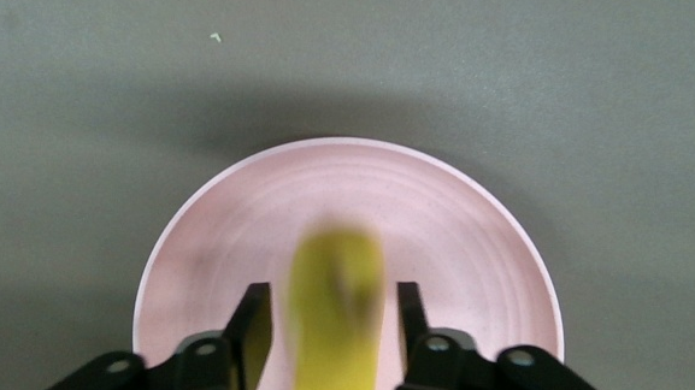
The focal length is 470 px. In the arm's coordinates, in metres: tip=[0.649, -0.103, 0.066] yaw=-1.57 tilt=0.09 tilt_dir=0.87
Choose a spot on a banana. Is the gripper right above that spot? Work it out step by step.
Banana: pixel (334, 332)
Spot straight below the gripper: (347, 269)
Error right in the image ≈ -0.005 m
Error up in the image ≈ -0.024 m
Image right, in the arm's axes = (cos(yaw), sin(yaw)) = (cos(-1.57), sin(-1.57)) = (0.001, -1.000)
Image up, in the arm's axes = (-sin(yaw), cos(yaw)) = (1.000, 0.001)
Move = error right × image right + error up × image up = -0.005 × (0.001, -1.000) + (-0.024) × (1.000, 0.001) = (-0.024, 0.005) m
Target = tip + move = (0.649, -0.103) + (-0.024, 0.005) = (0.625, -0.098) m
Distance to move = √((-0.024)² + 0.005²) = 0.025 m
Lined up (within 0.02 m)? 0.025 ≥ 0.02, so no
